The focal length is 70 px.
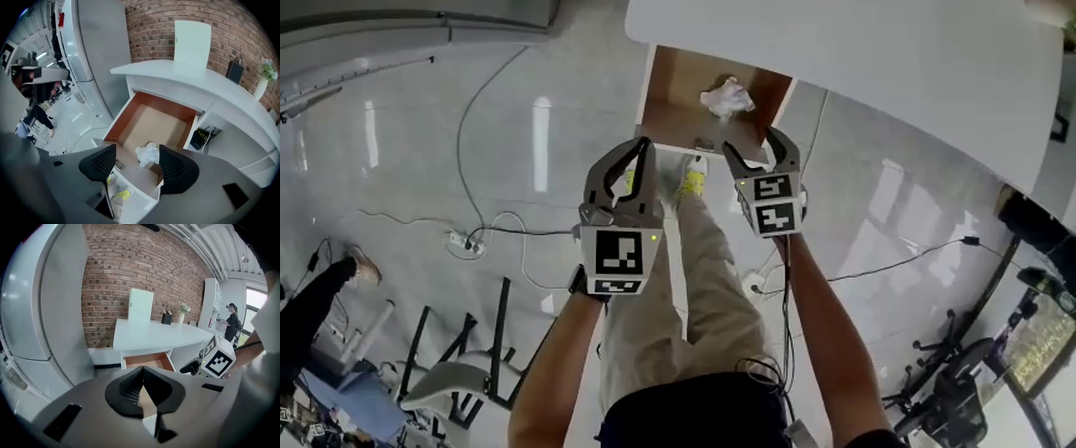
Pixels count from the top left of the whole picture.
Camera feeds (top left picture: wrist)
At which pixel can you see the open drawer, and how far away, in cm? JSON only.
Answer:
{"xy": [123, 117], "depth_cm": 30.7}

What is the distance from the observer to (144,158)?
9.15 inches

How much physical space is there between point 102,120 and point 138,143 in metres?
0.824

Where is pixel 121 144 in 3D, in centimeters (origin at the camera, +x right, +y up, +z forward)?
(-9.5, -16.4, 31.4)

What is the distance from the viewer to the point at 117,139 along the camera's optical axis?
32.5cm

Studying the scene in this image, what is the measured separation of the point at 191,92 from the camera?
0.480 feet

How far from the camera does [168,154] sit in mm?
65

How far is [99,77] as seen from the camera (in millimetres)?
445

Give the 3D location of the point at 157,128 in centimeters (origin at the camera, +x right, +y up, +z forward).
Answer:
(8.5, -7.6, 30.2)

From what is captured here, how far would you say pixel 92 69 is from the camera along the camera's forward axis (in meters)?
0.370

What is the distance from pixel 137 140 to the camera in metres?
0.303

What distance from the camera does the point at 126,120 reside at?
33.7 centimetres

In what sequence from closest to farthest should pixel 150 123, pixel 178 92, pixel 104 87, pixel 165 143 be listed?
pixel 178 92 < pixel 165 143 < pixel 150 123 < pixel 104 87

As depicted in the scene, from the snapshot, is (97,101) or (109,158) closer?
(109,158)

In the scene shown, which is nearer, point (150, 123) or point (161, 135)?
point (161, 135)

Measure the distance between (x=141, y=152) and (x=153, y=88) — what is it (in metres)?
0.258

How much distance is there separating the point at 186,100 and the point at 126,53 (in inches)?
29.63

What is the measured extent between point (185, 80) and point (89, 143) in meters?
1.108
